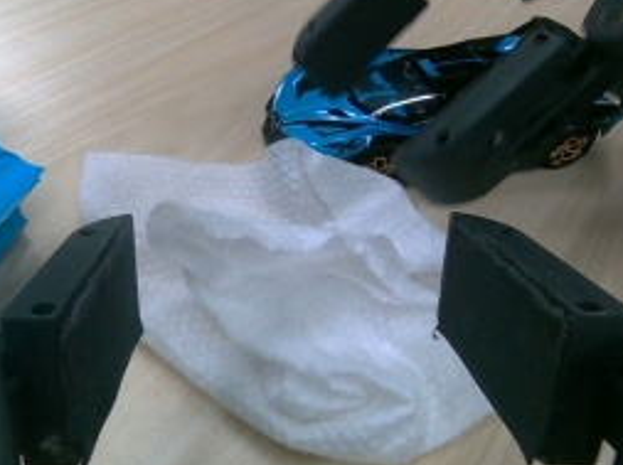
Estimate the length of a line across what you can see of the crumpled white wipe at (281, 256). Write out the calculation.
Physical span ≈ 10.0 cm
Edge pixels: (275, 146), (294, 448)
Span in the image = √((294 − 275)² + (448 − 146)²) = 303 px
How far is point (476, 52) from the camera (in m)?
0.21
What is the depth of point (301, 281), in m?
0.16
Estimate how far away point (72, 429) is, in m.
0.07
